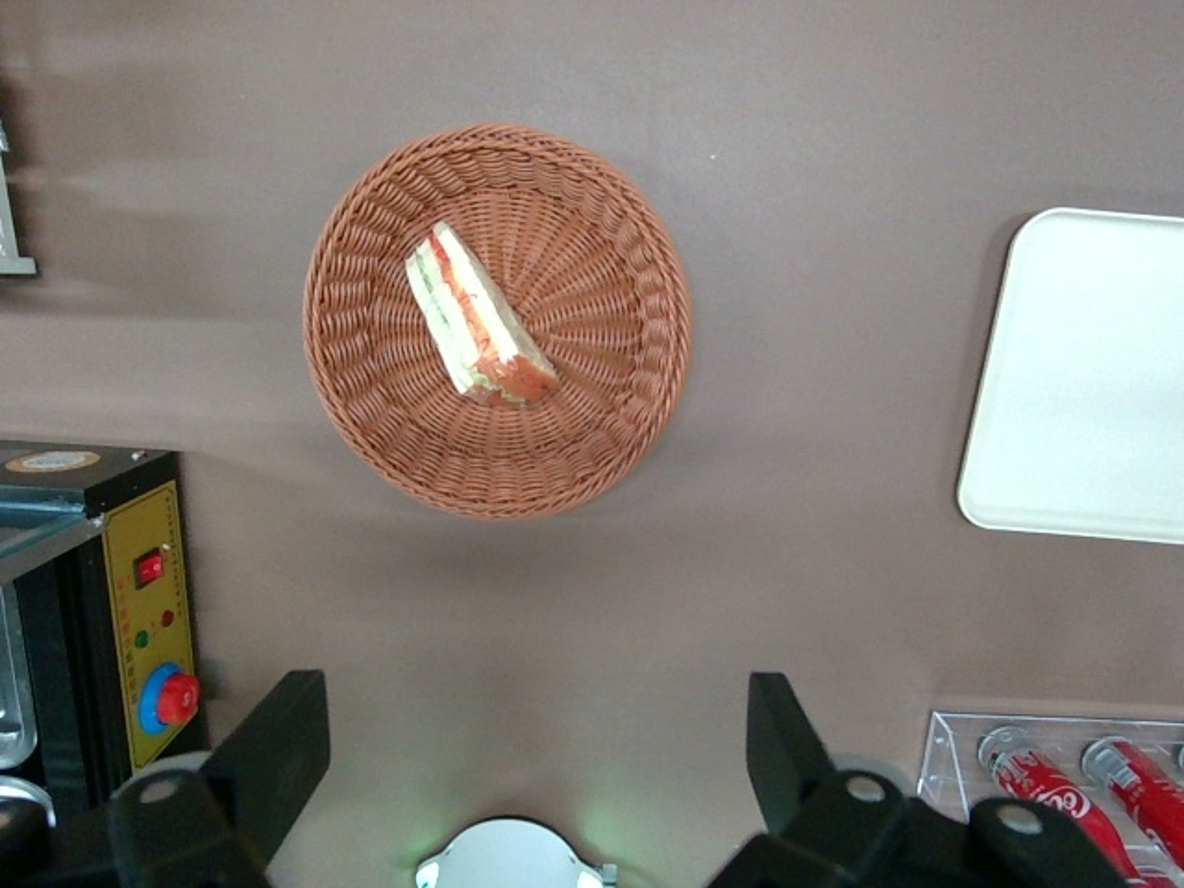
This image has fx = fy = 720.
Operator: What's the spatial distance between the round reddish-brown wicker basket located at (592, 239) and the yellow panel located at (139, 592)?
1: 881 mm 2: 456 mm 3: 122 mm 4: 236 mm
Robot: 2: 456 mm
Operator: Which one is closer to the lens, the sandwich located at (476, 313) or the cream tray located at (1092, 380), in this image?
1: the cream tray 2: the sandwich
Robot: 2: the sandwich
Operator: Before I do anything, I need to know how wide the round reddish-brown wicker basket located at (592, 239) is.
1: 291 mm 2: 617 mm 3: 2779 mm 4: 1309 mm
Robot: 1: 291 mm
